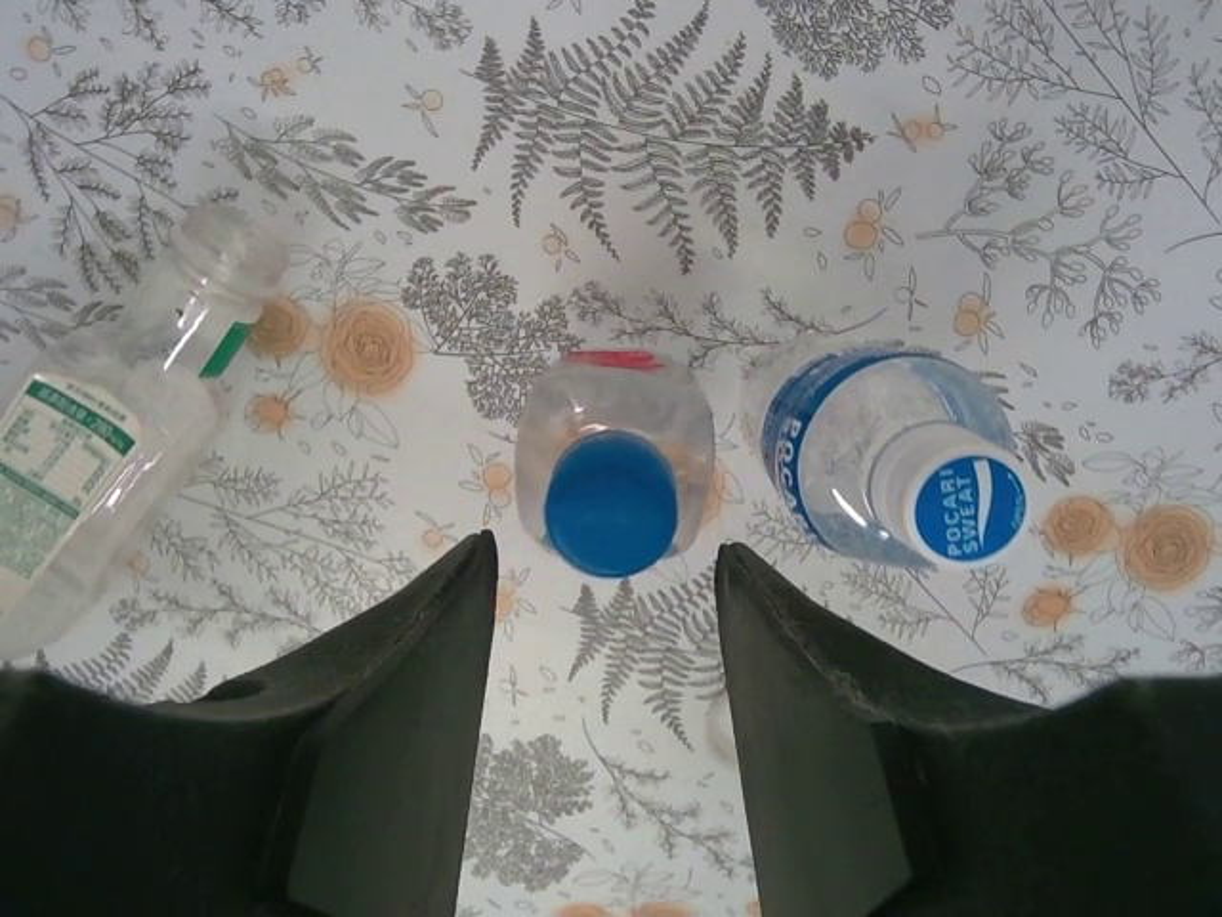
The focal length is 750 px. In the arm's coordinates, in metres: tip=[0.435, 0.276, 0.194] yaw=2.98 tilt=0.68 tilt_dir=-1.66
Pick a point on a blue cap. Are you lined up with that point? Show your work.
Blue cap: at (613, 495)
Spot straight below the gripper: (607, 542)
Offset right in the image ≈ 0.001 m
Offset up in the image ≈ 0.009 m
Image right, in the arm's axes = (cos(yaw), sin(yaw)) = (cos(2.98), sin(2.98)) = (-0.987, 0.161)
Image up, in the arm's axes = (-sin(yaw), cos(yaw)) = (-0.161, -0.987)
Move = offset right × image right + offset up × image up = 0.001 × (-0.987, 0.161) + 0.009 × (-0.161, -0.987) = (-0.002, -0.009) m
Target = tip + move = (0.435, 0.276) + (-0.002, -0.009) = (0.433, 0.267) m
Length of the move = √((-0.002)² + (-0.009)²) = 0.009 m
Lined up (within 0.02 m)? 0.009 < 0.02, so yes
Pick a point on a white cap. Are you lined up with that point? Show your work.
White cap: at (948, 491)
Spot straight below the gripper: (607, 542)
Offset right in the image ≈ 0.074 m
Offset up in the image ≈ 0.008 m
Image right, in the arm's axes = (cos(yaw), sin(yaw)) = (cos(2.98), sin(2.98)) = (-0.987, 0.161)
Image up, in the arm's axes = (-sin(yaw), cos(yaw)) = (-0.161, -0.987)
Move = offset right × image right + offset up × image up = 0.074 × (-0.987, 0.161) + 0.008 × (-0.161, -0.987) = (-0.074, 0.004) m
Target = tip + move = (0.435, 0.276) + (-0.074, 0.004) = (0.361, 0.280) m
Length of the move = √((-0.074)² + 0.004²) = 0.074 m
Lined up (within 0.02 m)? 0.074 ≥ 0.02, so no
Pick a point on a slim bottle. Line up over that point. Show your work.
Slim bottle: at (117, 409)
Spot straight below the gripper: (607, 542)
Offset right in the image ≈ -0.192 m
Offset up in the image ≈ 0.009 m
Image right, in the arm's axes = (cos(yaw), sin(yaw)) = (cos(2.98), sin(2.98)) = (-0.987, 0.161)
Image up, in the arm's axes = (-sin(yaw), cos(yaw)) = (-0.161, -0.987)
Move = offset right × image right + offset up × image up = -0.192 × (-0.987, 0.161) + 0.009 × (-0.161, -0.987) = (0.188, -0.040) m
Target = tip + move = (0.435, 0.276) + (0.188, -0.040) = (0.623, 0.236) m
Length of the move = √(0.188² + (-0.040)²) = 0.192 m
Lined up before moving (within 0.02 m)? 0.192 ≥ 0.02, so no
